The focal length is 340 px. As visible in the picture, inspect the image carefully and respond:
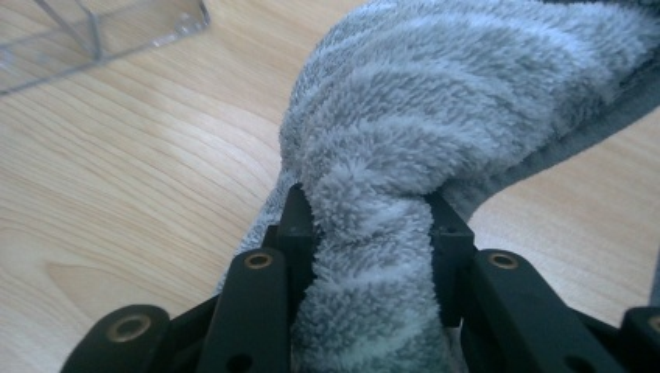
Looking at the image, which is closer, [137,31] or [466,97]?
[466,97]

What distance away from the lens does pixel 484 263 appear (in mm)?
70

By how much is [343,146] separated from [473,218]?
0.431 feet

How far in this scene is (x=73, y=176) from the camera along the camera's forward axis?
204 millimetres

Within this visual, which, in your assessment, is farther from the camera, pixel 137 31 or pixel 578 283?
pixel 137 31

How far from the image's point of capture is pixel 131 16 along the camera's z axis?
9.60 inches

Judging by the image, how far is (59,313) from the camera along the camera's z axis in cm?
17.8

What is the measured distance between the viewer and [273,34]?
0.234m

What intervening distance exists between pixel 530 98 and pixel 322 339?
70 millimetres

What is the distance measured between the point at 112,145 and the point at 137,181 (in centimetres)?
3.2

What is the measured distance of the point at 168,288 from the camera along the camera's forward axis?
18.1 centimetres

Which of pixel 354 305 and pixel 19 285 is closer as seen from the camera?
pixel 354 305

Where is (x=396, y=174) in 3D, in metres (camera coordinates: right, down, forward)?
(0.015, -0.003, 0.078)

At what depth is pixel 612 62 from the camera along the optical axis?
7.2cm

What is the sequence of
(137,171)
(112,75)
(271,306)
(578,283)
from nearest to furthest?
(271,306), (578,283), (137,171), (112,75)

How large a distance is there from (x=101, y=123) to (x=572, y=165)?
0.948 feet

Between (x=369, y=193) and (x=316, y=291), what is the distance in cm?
2.5

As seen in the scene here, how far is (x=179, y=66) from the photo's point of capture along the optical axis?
8.96 inches

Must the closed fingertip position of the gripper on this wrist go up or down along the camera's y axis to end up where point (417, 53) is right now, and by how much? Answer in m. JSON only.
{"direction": "up", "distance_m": 0.039}

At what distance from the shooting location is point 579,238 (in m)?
0.181

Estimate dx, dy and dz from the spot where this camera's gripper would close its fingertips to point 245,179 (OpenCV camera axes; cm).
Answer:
(-5.8, -1.0, 8.7)

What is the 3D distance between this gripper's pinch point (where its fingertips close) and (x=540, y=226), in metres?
0.130

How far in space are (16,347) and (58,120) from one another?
0.134m

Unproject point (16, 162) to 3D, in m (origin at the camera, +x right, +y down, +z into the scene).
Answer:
(-0.194, -0.015, 0.209)

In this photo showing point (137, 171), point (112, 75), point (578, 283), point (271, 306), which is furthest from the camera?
point (112, 75)

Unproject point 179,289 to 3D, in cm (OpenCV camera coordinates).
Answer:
(-8.0, 5.6, 18.0)

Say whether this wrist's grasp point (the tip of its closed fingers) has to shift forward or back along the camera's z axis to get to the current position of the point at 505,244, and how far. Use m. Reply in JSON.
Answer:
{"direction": "forward", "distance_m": 0.069}
